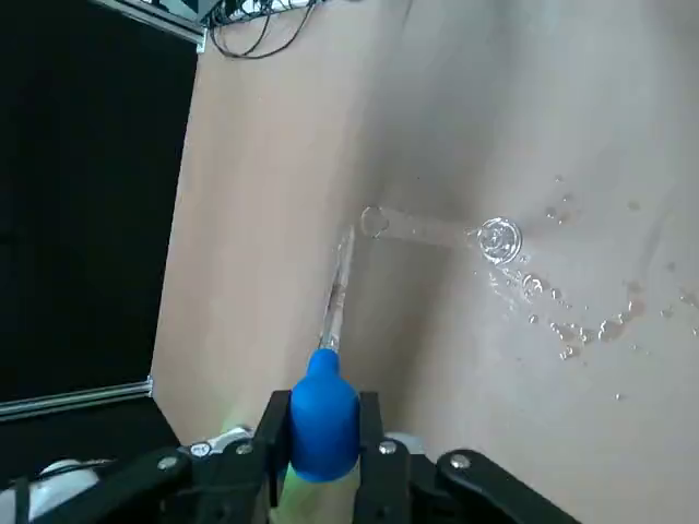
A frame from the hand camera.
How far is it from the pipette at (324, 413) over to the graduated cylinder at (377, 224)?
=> 26.2 cm.
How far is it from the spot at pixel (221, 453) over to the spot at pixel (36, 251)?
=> 137.3 cm.
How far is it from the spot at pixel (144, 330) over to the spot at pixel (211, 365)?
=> 45.0 cm.
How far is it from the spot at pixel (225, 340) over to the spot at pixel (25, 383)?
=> 71.3 cm.
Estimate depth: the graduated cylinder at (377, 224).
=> 38.0 cm.
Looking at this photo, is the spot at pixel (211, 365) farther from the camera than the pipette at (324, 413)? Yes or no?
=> Yes.
